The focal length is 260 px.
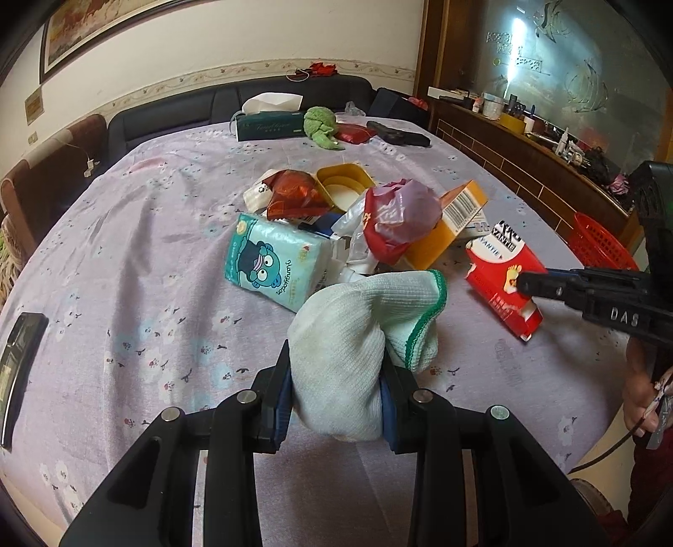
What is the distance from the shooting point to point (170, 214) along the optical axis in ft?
0.886

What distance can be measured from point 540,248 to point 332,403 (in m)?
0.365

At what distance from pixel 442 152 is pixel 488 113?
26.34 inches

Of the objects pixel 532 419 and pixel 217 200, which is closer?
pixel 532 419

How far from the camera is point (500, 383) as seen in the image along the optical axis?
0.153 metres

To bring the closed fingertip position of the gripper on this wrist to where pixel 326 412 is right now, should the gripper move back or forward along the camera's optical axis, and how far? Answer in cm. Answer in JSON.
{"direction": "back", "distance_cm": 5.2}

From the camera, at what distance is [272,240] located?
174mm

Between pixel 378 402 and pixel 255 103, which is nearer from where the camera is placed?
pixel 378 402

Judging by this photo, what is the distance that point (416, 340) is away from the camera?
0.368ft

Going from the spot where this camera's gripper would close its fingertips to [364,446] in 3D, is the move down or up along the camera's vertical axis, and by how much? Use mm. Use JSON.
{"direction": "down", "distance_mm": 57}

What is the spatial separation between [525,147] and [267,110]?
822 mm

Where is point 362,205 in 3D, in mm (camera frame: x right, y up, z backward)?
(19, 52, -176)

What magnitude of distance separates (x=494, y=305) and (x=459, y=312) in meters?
0.031

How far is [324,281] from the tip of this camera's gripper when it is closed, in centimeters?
6.2

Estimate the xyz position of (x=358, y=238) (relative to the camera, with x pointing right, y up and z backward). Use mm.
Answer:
(16, 29, -178)

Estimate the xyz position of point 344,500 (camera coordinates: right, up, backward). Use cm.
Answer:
(0.5, -11.4, -9.8)

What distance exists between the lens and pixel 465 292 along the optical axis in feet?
0.705

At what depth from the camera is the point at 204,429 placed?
2.51 inches

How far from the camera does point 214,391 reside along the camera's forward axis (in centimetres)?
13.8

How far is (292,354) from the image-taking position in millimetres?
89

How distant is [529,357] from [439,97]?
1283 mm

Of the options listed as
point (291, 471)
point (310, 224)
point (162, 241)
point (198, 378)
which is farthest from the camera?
point (162, 241)

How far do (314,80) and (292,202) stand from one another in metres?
1.561

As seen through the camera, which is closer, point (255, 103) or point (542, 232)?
point (542, 232)

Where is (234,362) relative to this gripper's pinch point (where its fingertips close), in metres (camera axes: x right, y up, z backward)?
(-0.065, -0.019, -0.023)

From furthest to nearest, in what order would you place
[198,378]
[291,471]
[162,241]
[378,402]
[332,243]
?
[162,241], [332,243], [198,378], [291,471], [378,402]

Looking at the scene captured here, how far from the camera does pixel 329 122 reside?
18.00 inches
